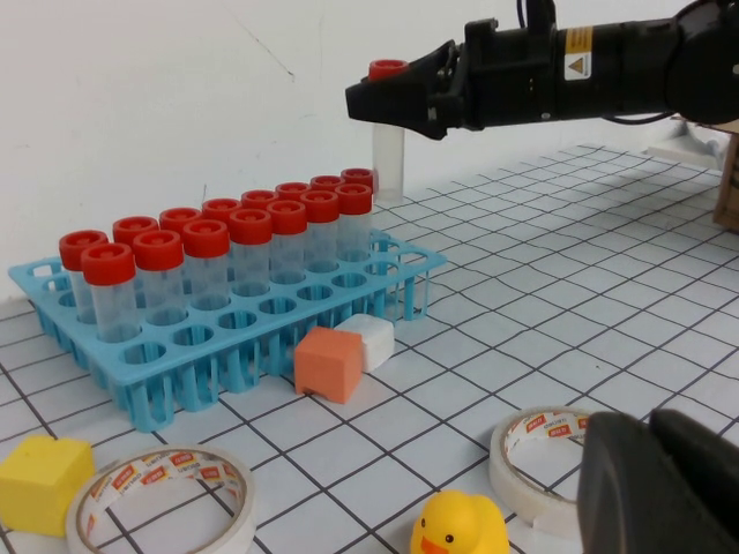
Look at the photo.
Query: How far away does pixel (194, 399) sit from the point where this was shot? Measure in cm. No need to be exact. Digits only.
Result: 46
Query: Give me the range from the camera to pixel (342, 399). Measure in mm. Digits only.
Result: 479
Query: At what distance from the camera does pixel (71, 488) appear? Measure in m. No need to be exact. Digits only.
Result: 0.36
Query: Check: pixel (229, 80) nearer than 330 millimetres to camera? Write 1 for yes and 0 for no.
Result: 0
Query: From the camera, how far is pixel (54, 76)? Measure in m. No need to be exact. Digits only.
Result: 0.58
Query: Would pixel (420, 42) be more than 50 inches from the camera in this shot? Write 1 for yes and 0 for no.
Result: 0
